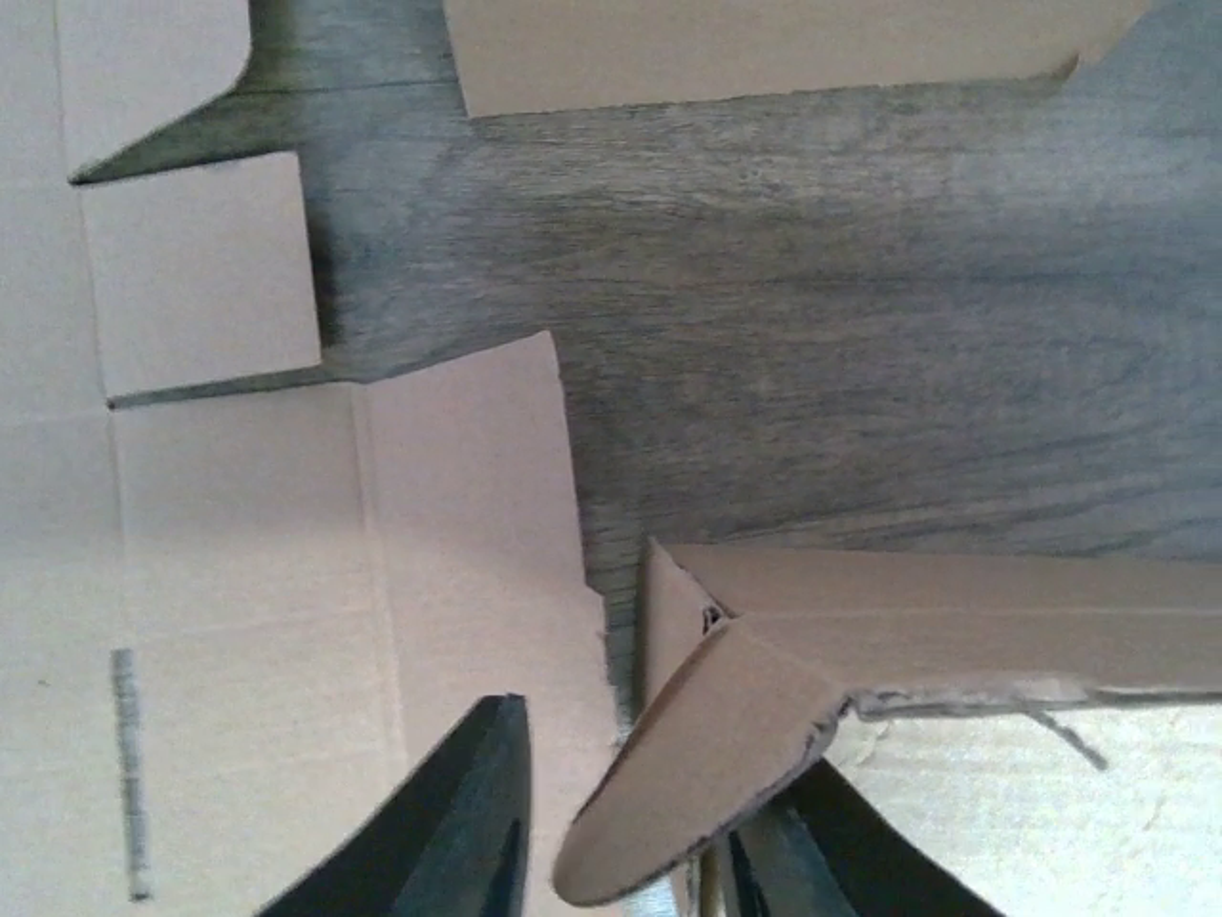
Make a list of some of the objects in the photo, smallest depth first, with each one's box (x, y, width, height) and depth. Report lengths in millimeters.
1. flattened cardboard sheet: [0, 334, 617, 583]; 188 mm
2. flattened cardboard sheet: [0, 0, 319, 418]; 190 mm

